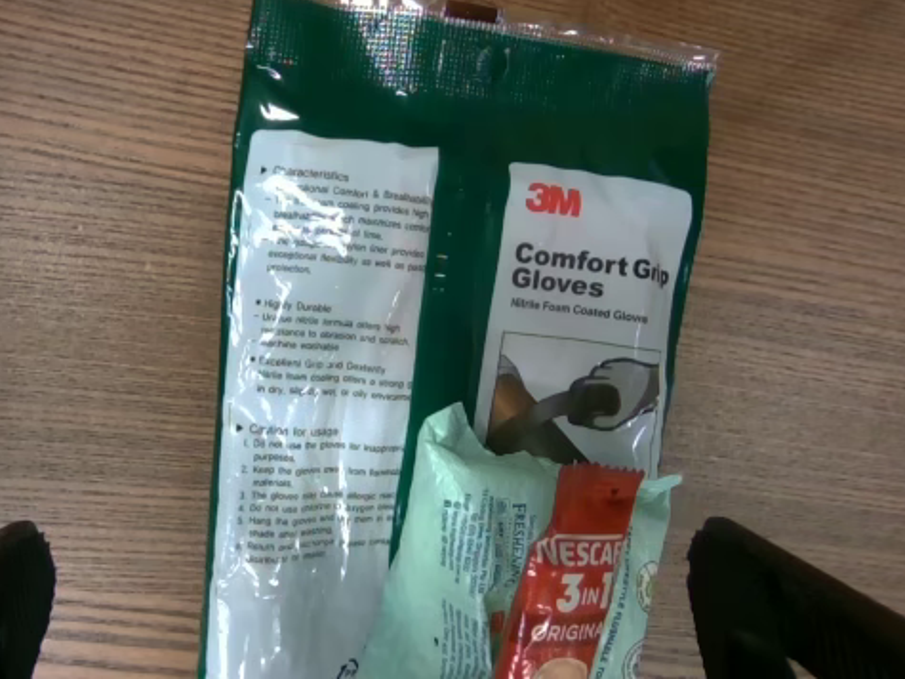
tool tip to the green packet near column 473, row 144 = 4.7 inches
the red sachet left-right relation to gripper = right
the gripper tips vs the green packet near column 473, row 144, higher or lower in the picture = lower
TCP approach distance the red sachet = 0.9 inches
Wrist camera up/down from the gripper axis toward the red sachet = down
